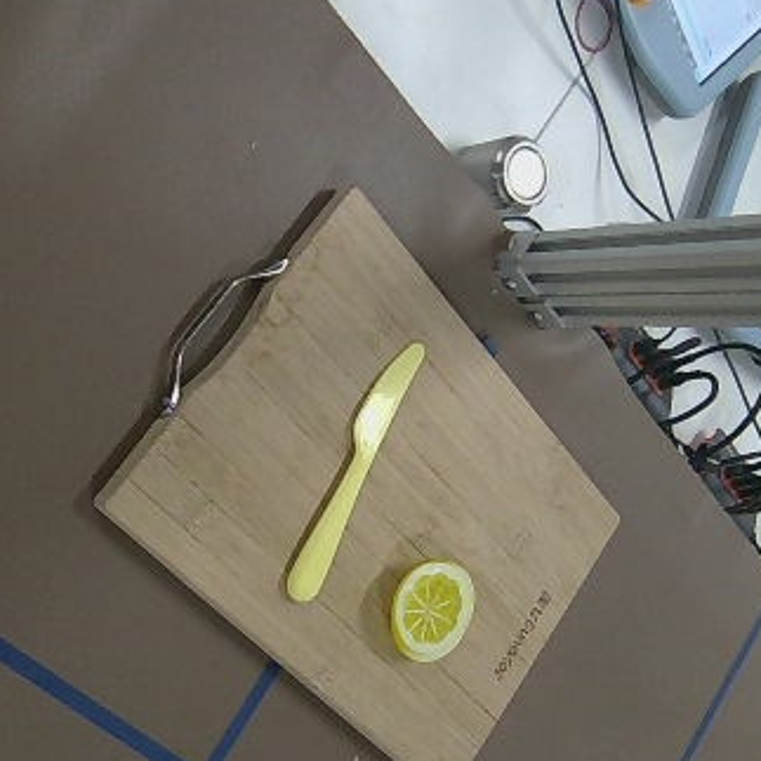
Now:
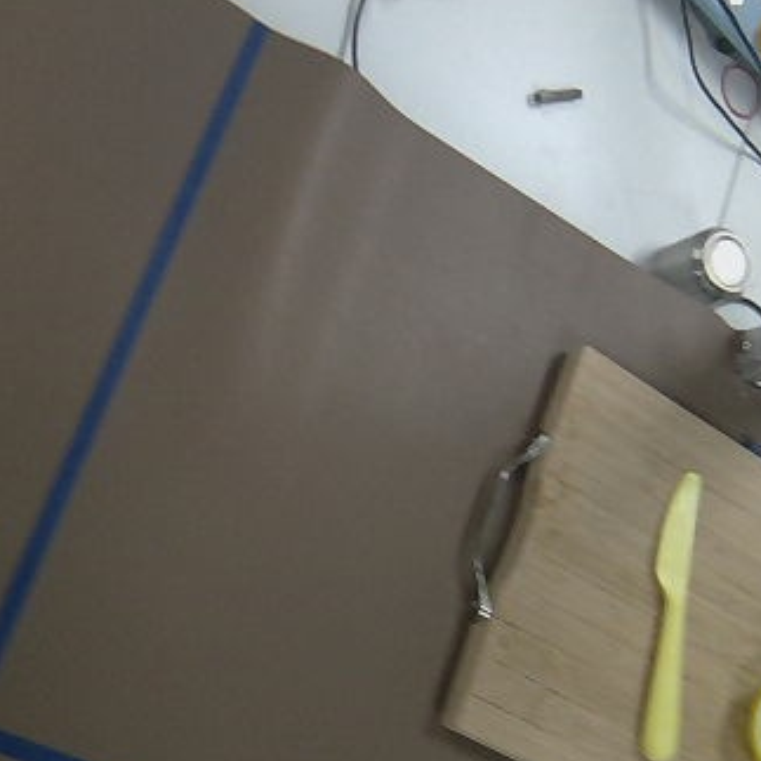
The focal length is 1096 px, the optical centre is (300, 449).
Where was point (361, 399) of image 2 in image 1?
[109, 157]
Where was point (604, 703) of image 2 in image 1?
[264, 530]
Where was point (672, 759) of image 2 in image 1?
[312, 602]
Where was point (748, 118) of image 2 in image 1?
[591, 52]
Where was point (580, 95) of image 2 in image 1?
out of view
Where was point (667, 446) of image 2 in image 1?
[404, 311]
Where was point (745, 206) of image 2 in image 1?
[562, 134]
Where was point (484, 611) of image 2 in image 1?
[171, 408]
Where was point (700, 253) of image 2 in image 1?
[503, 156]
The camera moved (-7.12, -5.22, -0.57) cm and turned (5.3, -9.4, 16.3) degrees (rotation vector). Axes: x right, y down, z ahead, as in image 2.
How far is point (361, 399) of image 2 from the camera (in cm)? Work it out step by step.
In image 1: (109, 157)
Lens distortion: small
Corrected for the turn = (109, 157) rotated by (-5.3, 9.4, -16.3) degrees = (233, 304)
Shift in x = 233 − 361 = -128 px
Pixels from centre = 233 − 300 = -67 px
Depth = (focal length × move right − pixels from centre × move ahead) / shift = (1096 × (-7.12) − (-67) × (-0.57)) / (-128) = (-7803.52 − 38.19) / (-128) = -7841.71 / (-128) = 61.3 cm
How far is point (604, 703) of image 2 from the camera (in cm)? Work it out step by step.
In image 1: (264, 530)
Lens distortion: small
Corrected for the turn = (264, 530) rotated by (-5.3, 9.4, -16.3) degrees = (482, 614)
Shift in x = 482 − 604 = -122 px
Pixels from centre = 482 − 300 = 182 px
Depth = (focal length × move right − pixels from centre × move ahead) / shift = (1096 × (-7.12) − 182 × (-0.57)) / (-122) = (-7803.52 − (-103.74)) / (-122) = -7699.78 / (-122) = 63.1 cm
